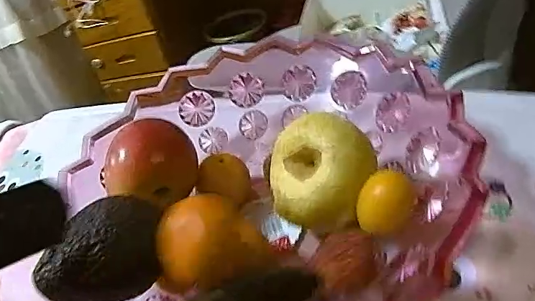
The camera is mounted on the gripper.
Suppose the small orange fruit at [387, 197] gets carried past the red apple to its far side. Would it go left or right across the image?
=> Left
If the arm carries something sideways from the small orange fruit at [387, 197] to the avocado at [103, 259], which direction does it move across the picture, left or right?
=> Left
